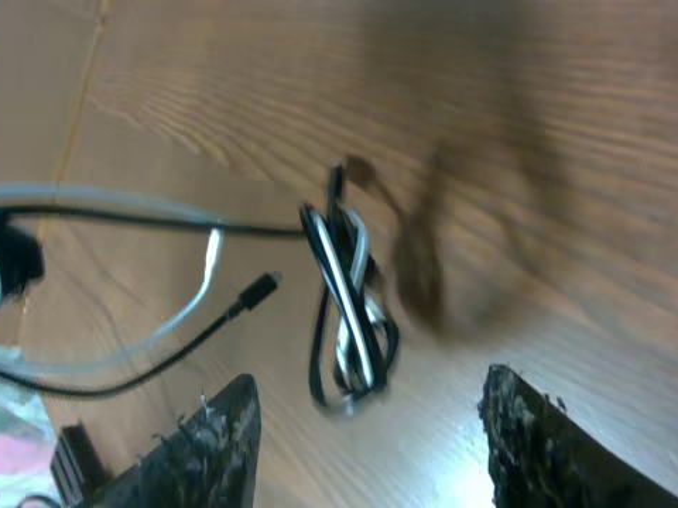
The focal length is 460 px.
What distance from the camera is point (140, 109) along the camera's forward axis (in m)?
0.60

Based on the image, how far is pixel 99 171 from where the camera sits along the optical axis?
676mm

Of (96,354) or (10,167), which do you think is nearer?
(96,354)

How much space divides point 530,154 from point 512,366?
0.11m

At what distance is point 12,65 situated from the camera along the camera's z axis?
28.35 inches

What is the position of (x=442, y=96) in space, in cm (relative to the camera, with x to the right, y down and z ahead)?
(6.5, -9.8, 28.2)

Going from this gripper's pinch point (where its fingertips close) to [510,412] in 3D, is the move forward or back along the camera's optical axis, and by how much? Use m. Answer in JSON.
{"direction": "back", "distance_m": 0.022}

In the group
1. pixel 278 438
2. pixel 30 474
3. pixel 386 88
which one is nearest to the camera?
pixel 386 88

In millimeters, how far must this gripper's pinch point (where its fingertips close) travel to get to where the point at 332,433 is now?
230

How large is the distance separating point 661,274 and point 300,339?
0.762 ft

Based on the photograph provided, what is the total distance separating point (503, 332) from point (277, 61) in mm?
308

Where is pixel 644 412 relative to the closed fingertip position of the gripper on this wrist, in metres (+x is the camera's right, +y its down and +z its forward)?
(0.127, 0.034, 0.094)

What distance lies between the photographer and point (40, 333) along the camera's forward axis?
2.507 ft

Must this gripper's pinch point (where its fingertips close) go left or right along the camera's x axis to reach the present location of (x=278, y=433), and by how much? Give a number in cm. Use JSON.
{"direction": "left", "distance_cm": 4.9}

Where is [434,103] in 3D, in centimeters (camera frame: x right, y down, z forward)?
(6.0, -9.5, 28.6)

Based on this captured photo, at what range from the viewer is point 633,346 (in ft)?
0.64

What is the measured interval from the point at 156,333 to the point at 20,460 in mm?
719

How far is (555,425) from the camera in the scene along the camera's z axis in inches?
2.64

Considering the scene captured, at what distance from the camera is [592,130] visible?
0.22 m

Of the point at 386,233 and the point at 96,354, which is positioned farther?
the point at 96,354

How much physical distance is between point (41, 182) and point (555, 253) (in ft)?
2.79

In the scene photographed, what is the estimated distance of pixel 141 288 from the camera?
53.2cm

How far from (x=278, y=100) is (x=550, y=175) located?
251 mm

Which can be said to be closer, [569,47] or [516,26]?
[569,47]

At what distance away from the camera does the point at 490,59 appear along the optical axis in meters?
0.26

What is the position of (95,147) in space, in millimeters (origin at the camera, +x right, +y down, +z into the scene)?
(-367, -161, 704)

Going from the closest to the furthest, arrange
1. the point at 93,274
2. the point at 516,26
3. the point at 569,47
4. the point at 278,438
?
the point at 569,47 < the point at 516,26 < the point at 278,438 < the point at 93,274
